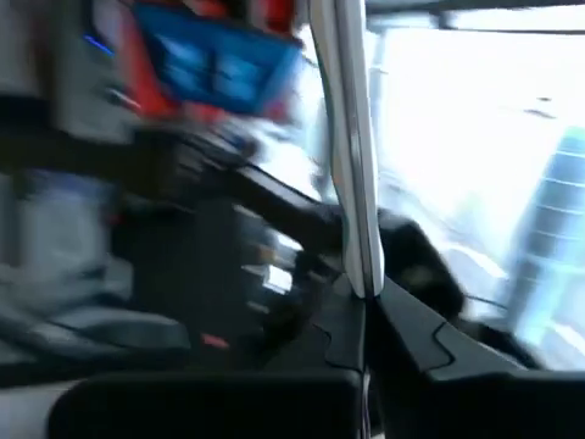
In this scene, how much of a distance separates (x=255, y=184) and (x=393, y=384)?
410 mm

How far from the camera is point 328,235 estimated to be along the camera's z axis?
1.243 ft

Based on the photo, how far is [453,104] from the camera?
9.997 ft

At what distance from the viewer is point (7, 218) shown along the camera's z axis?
2.876 ft

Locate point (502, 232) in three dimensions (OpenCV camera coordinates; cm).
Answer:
(146.8, 8.9, 263.9)

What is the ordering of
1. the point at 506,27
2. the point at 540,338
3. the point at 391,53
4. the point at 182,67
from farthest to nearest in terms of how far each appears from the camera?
the point at 391,53 > the point at 540,338 > the point at 506,27 > the point at 182,67

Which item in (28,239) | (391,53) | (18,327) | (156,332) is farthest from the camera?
(391,53)

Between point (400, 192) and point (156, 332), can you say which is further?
point (400, 192)

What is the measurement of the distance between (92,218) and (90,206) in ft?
0.134

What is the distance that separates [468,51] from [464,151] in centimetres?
74.0

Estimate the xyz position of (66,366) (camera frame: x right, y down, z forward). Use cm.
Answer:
(-34.0, 22.2, 62.0)

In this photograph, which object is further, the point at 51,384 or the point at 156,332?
the point at 156,332

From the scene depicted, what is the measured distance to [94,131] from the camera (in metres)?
1.051

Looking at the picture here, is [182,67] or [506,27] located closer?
[182,67]

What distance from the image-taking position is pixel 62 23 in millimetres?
885

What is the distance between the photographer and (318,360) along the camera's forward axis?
60 millimetres

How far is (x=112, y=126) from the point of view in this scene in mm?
1180

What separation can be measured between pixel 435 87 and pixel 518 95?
3.095ft

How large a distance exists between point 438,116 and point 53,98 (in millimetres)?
3019

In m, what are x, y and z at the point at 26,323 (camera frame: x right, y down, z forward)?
(-0.392, 0.154, 0.612)

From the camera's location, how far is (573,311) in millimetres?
2098

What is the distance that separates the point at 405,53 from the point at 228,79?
3.001 m

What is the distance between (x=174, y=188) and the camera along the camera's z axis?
19.77 inches
